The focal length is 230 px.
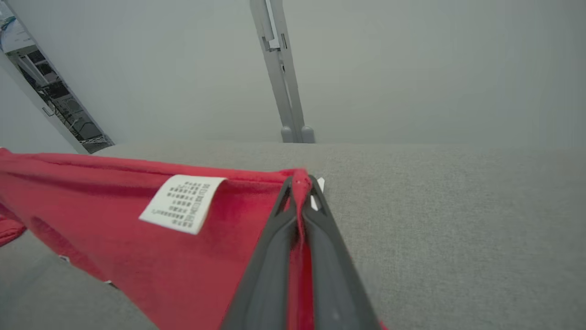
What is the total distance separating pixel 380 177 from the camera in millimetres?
303

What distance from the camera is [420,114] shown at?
58.3cm

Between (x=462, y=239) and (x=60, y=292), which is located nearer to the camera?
(x=462, y=239)

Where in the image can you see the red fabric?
(114, 229)

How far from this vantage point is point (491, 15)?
41.9cm

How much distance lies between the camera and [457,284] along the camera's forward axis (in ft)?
0.610

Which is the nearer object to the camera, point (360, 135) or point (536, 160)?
point (536, 160)

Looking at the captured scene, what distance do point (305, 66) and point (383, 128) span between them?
0.278m

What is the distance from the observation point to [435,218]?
0.239 m

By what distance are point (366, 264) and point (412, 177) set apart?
14.1 cm

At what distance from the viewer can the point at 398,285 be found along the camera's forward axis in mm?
194

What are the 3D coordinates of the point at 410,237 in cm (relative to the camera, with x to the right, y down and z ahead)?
(11.9, 7.3, 22.6)

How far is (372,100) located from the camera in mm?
601

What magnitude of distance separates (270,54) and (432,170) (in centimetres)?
50.2

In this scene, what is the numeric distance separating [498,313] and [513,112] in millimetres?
552

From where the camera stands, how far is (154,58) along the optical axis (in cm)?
73.2

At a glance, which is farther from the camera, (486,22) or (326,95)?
(326,95)

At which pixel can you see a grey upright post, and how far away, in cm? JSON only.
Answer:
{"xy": [279, 68], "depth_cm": 62.7}

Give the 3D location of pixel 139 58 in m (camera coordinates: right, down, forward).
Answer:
(-0.522, -0.360, 0.749)
